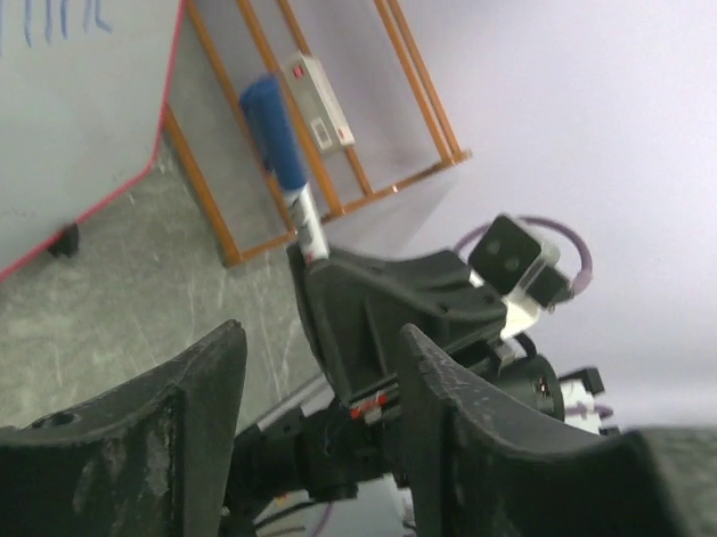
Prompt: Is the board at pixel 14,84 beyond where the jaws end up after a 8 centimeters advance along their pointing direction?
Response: yep

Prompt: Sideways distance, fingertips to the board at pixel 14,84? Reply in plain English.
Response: Centering the tool tip on the board at pixel 14,84 calls for a sideways translation of 7 inches left.

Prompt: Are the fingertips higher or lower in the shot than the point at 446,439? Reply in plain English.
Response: In the shot, the fingertips appear higher than the point at 446,439.

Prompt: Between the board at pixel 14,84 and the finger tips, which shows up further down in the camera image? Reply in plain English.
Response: The finger tips are further down in the camera image.

